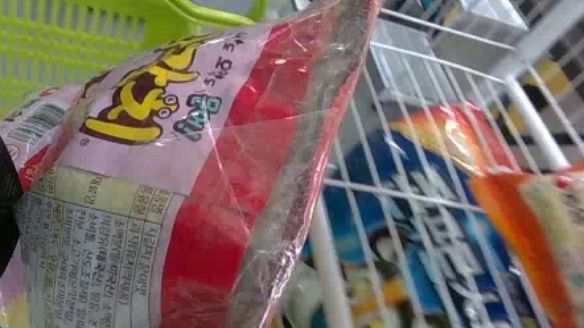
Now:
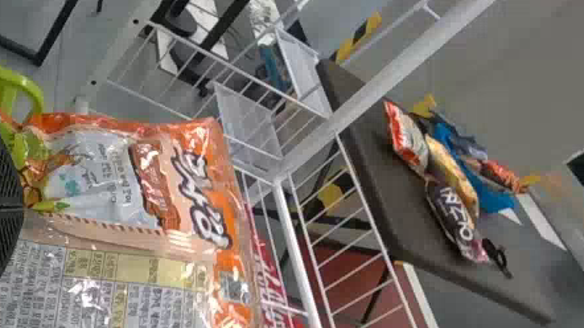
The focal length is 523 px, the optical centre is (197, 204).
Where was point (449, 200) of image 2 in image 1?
out of view
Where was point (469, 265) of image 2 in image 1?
out of view
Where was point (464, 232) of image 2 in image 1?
out of view
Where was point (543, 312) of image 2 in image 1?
out of view
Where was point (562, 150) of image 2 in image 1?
out of view
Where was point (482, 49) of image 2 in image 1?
out of view
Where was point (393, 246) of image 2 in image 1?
out of view
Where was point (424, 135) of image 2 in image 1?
out of view
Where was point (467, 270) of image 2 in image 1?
out of view
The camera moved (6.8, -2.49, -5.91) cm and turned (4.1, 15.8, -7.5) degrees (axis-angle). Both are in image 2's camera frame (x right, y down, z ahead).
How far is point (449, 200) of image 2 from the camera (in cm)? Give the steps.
Same point in image 1: out of view, so can't triangulate
Depth ≈ 136.6 cm
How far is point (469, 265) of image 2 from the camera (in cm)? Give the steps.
Same point in image 1: out of view, so can't triangulate
Depth ≈ 131.9 cm
